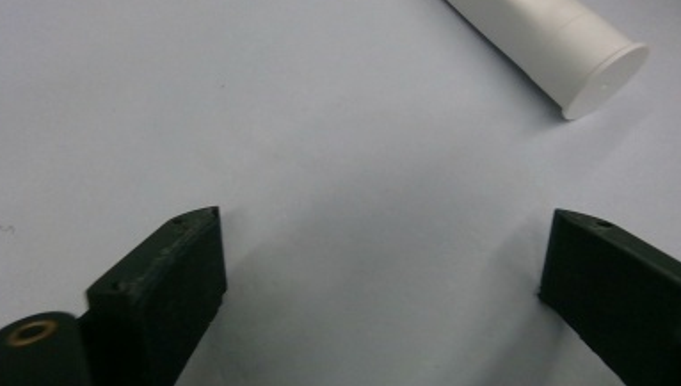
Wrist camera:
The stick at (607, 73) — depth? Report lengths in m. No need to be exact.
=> Looks like 0.11 m.
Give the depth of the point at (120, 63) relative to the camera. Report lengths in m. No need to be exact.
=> It's about 0.14 m away.
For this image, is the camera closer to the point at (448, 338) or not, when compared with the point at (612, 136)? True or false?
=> true
